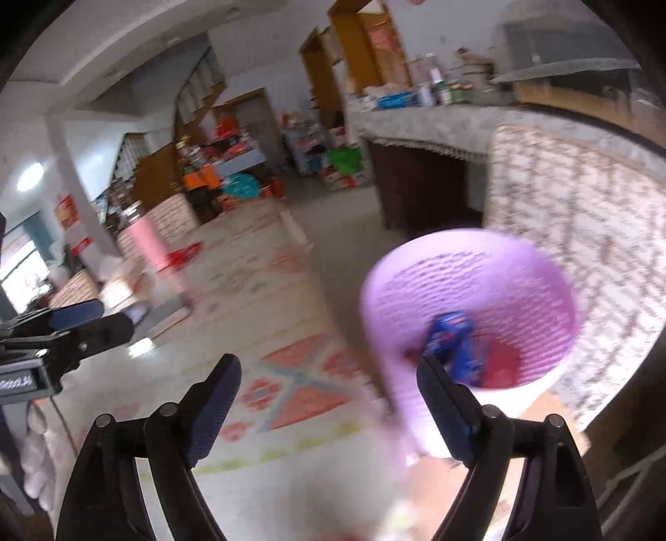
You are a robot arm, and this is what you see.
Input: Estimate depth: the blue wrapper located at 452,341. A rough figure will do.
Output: 31 centimeters
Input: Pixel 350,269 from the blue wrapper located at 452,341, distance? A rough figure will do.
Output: 133 centimeters
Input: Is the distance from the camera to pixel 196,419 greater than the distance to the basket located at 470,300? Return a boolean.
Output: false
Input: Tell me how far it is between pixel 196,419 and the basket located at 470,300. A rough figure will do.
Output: 35 centimeters
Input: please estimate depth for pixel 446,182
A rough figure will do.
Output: 142 centimeters
